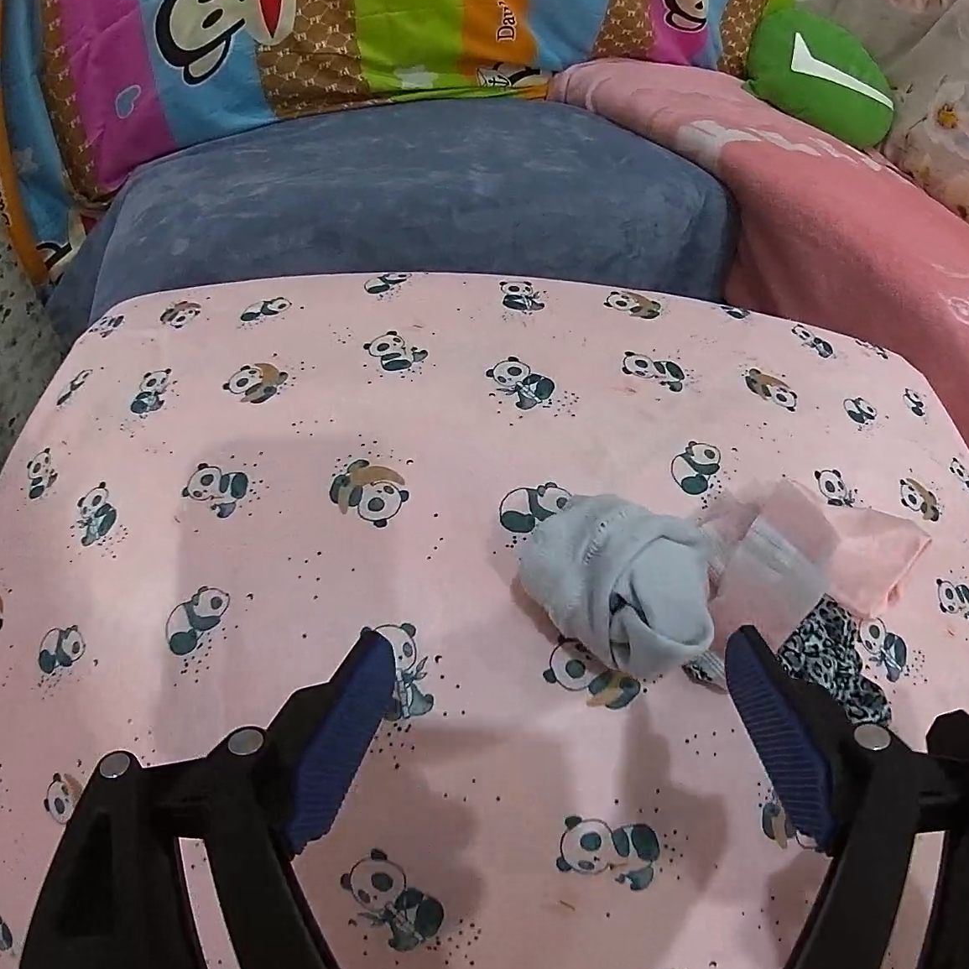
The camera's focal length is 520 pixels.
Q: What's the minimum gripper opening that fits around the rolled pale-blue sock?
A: Just about 6.4 centimeters.
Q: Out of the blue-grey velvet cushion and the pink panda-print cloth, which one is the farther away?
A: The blue-grey velvet cushion is the more distant one.
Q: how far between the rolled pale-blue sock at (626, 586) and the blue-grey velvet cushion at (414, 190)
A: The distance is about 40.5 centimeters.
